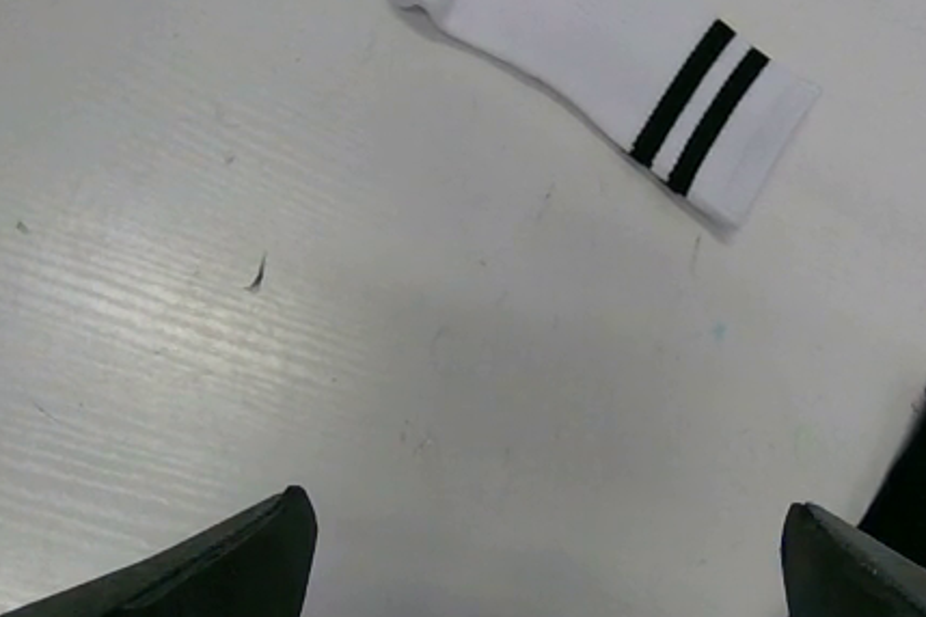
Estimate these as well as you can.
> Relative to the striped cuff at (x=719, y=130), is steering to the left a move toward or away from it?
away from
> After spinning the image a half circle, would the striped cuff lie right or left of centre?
left
